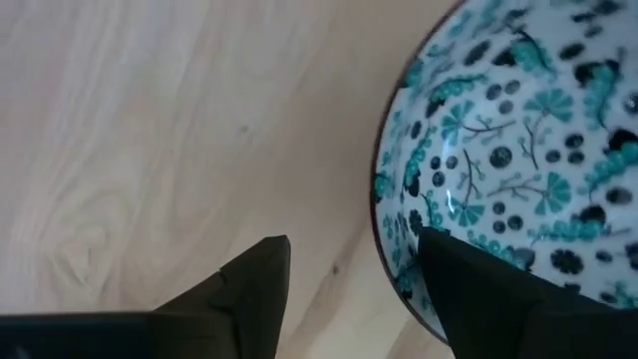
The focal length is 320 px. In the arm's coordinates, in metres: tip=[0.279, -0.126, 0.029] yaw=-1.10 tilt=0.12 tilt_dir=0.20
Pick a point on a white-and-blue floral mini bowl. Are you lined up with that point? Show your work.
White-and-blue floral mini bowl: pixel (505, 164)
Spot straight below the gripper: (340, 203)
Error right in the image ≈ 0.067 m
Error up in the image ≈ 0.021 m
Image right, in the arm's axes = (cos(yaw), sin(yaw)) = (cos(-1.10), sin(-1.10)) = (0.454, -0.891)
Image up, in the arm's axes = (-sin(yaw), cos(yaw)) = (0.891, 0.454)
Move = error right × image right + error up × image up = 0.067 × (0.454, -0.891) + 0.021 × (0.891, 0.454) = (0.049, -0.050) m
Target = tip + move = (0.279, -0.126) + (0.049, -0.050) = (0.328, -0.176) m
Distance to move = √(0.049² + (-0.050)²) = 0.070 m
Lined up (within 0.02 m)? 0.070 ≥ 0.02, so no
